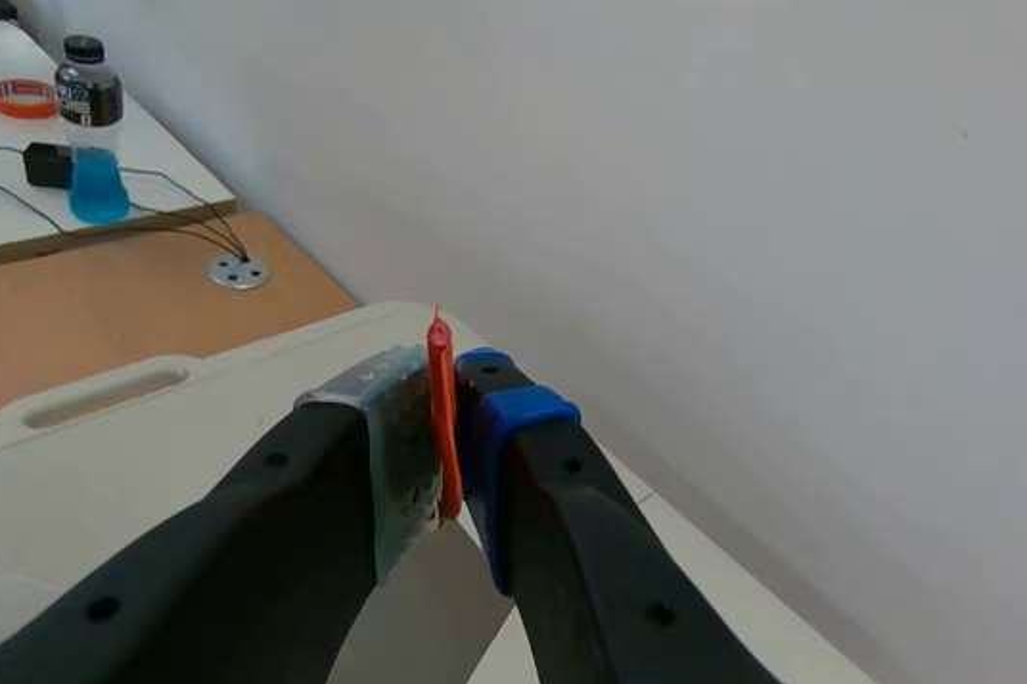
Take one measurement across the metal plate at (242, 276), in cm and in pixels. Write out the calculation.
Physical size ~ 7.3 cm
Edge pixels: (207, 267), (266, 276)
Size in the image = sqrt((266 - 207)**2 + (276 - 267)**2) = 60 px
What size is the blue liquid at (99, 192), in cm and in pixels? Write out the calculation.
Physical size ~ 9.2 cm
Edge pixels: (99, 148), (99, 223)
Size in the image = 223 - 148 = 75 px
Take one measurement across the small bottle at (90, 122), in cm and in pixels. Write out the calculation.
Physical size ~ 22.7 cm
Edge pixels: (85, 34), (97, 224)
Size in the image = sqrt((97 - 85)**2 + (224 - 34)**2) = 190 px
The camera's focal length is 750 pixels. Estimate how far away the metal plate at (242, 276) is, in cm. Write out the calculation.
Distance from the camera = focal length * physical size / size in the image = 750 * 7.3 / 60 = 91.2 cm
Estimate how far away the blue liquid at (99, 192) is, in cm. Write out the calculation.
Distance from the camera = focal length * physical size / size in the image = 750 * 9.2 / 75 = 92.0 cm
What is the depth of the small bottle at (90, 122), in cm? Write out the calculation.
Distance from the camera = focal length * physical size / size in the image = 750 * 22.7 / 190 = 89.6 cm
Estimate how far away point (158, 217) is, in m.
0.983
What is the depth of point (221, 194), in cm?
105.6
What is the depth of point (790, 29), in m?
0.523
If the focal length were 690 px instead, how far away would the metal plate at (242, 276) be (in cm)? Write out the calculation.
Distance from the camera = focal length * physical size / size in the image = 690 * 7.3 / 60 = 84.0 cm
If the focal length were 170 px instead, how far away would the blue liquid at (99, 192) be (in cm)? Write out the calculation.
Distance from the camera = focal length * physical size / size in the image = 170 * 9.2 / 75 = 20.9 cm
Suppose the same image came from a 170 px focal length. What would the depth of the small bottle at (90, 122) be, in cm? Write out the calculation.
Distance from the camera = focal length * physical size / size in the image = 170 * 22.7 / 190 = 20.3 cm
